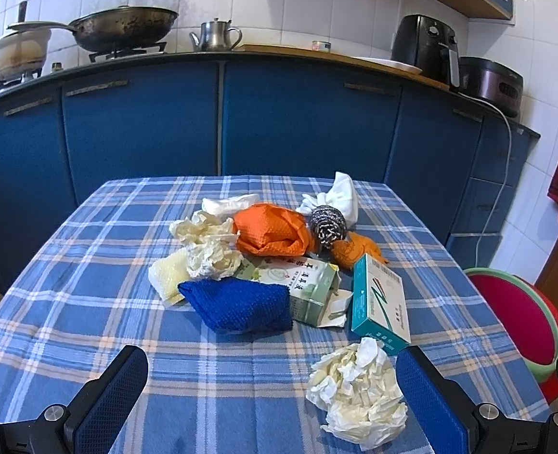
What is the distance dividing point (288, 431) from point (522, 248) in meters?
1.371

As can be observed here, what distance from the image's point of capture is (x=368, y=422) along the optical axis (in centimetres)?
13.1

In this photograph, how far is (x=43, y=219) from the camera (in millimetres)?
608

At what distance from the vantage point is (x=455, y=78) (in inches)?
31.22

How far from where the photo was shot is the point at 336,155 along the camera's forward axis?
74.8cm

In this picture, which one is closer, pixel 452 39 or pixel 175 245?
pixel 175 245

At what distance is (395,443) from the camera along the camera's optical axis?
147 millimetres

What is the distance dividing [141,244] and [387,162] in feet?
2.284

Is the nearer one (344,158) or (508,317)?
(508,317)

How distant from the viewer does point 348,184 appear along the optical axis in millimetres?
381

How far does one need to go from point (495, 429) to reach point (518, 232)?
55.00 inches

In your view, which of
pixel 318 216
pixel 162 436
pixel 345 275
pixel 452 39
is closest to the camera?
pixel 162 436

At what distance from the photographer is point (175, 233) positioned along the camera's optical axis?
9.23 inches

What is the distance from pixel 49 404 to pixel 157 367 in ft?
0.310

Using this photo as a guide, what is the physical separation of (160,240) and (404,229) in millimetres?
331

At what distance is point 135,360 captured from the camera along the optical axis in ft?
0.298

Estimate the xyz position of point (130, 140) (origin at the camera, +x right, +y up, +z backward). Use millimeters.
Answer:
(-336, 205, -603)

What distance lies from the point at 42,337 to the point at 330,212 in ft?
1.055

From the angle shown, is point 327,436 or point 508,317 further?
point 508,317

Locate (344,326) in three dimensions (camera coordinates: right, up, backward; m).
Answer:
(0.057, -0.084, -0.240)

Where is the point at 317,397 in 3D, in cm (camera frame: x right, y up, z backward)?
(2.4, -10.2, -15.7)

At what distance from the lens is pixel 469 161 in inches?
33.93

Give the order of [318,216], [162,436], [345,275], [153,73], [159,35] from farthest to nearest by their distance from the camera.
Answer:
[159,35]
[153,73]
[318,216]
[345,275]
[162,436]
